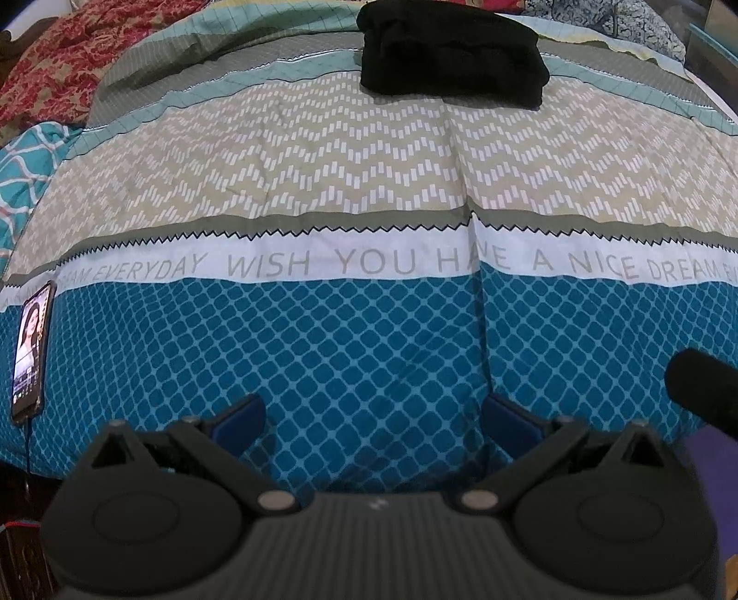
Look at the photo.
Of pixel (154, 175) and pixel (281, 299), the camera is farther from pixel (154, 175).
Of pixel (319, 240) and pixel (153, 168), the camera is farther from pixel (153, 168).
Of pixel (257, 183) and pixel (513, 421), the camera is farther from pixel (257, 183).
